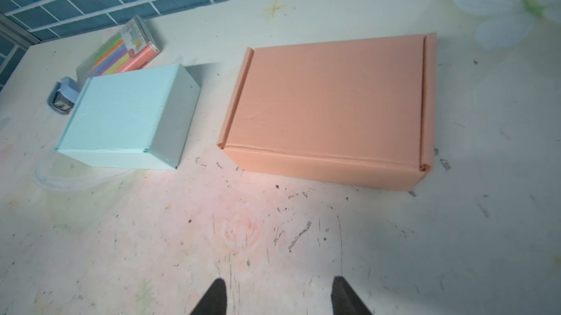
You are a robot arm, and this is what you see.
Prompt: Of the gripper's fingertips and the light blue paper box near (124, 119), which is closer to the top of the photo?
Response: the light blue paper box near (124, 119)

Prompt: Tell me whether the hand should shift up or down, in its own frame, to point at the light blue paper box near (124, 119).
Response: up

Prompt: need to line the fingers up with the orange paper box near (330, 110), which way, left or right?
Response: right

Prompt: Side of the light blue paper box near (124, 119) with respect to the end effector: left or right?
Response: left

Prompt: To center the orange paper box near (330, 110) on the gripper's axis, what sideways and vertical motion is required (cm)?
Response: right: 4.4 cm; up: 5.3 cm

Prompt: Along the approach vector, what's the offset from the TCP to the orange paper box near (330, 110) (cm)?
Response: about 10.1 cm

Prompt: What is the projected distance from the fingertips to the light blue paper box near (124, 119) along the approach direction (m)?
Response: about 0.168 m

